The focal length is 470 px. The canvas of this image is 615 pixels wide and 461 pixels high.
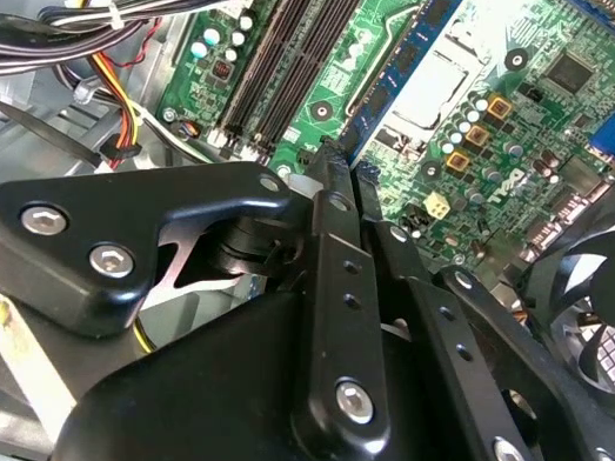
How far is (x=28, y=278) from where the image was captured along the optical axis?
0.068 m

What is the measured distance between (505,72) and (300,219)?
7.25 inches

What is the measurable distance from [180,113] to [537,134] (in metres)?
0.202

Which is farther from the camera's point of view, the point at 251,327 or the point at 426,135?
the point at 426,135

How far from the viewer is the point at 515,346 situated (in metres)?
0.104

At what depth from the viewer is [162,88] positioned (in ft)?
0.833

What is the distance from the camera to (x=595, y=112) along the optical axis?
25.5cm

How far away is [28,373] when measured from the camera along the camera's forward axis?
0.070m

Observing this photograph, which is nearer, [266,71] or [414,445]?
[414,445]

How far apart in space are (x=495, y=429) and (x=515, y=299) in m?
0.242

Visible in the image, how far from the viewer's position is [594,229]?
0.230 m

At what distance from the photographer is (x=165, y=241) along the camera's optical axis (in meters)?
0.089

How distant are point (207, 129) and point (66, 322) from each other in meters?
0.207

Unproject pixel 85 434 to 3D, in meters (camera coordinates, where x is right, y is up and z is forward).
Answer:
(-0.025, -0.023, 0.053)

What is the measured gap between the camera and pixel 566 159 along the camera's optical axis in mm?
271

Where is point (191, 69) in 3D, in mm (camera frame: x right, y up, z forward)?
(-62, 85, 243)

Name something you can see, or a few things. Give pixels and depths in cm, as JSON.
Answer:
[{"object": "silver processor socket", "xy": [434, 93], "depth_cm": 24.3}, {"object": "green motherboard", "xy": [541, 128], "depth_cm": 26.0}]

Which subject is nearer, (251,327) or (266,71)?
(251,327)
